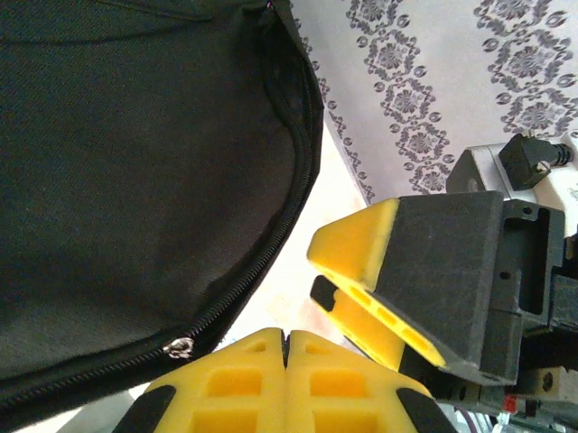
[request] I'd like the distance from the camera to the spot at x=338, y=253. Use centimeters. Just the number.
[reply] 12.9
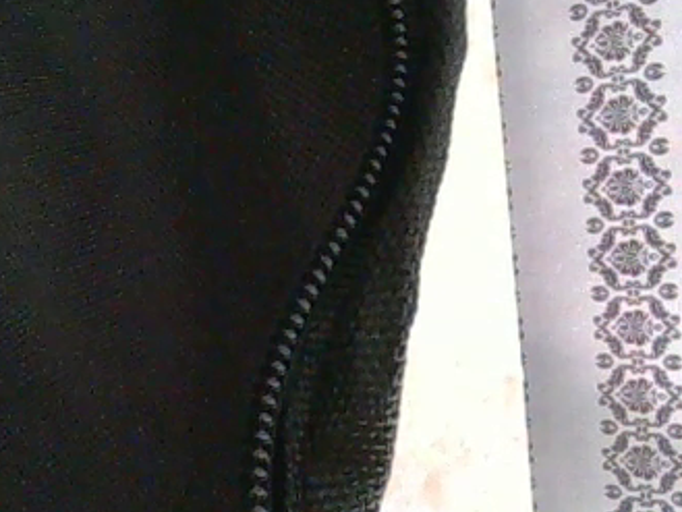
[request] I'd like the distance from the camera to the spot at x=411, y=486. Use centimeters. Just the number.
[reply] 53.2
